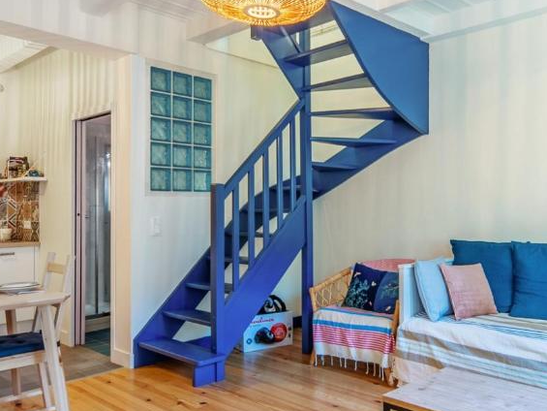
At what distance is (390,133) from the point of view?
4.45 meters

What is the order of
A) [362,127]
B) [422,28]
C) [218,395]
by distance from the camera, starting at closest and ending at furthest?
[218,395]
[422,28]
[362,127]

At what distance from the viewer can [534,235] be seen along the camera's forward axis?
379cm

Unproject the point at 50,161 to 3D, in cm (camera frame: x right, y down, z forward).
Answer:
(-217, -43, 545)

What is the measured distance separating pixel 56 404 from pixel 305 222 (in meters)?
2.20

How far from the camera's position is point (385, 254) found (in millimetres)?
4752

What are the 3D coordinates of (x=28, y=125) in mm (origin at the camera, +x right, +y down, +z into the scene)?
(-2541, -830, 5818)

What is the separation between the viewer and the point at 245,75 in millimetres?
5021

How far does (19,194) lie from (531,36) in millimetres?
5146

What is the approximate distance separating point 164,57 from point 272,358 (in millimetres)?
2548

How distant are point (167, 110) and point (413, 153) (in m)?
2.08

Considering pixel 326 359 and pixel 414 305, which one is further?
pixel 326 359

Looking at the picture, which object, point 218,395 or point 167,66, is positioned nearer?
point 218,395

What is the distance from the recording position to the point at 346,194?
16.8ft

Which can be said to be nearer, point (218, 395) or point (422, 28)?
point (218, 395)

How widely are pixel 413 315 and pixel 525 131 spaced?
161 centimetres

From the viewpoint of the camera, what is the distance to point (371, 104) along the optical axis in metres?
4.86

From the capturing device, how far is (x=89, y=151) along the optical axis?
215 inches

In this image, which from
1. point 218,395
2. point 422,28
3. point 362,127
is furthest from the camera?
point 362,127

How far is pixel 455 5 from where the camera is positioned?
13.0 feet

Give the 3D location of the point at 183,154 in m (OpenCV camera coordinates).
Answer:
(-0.75, -0.42, 4.58)

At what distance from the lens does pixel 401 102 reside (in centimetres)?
410

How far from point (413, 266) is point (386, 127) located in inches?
56.1
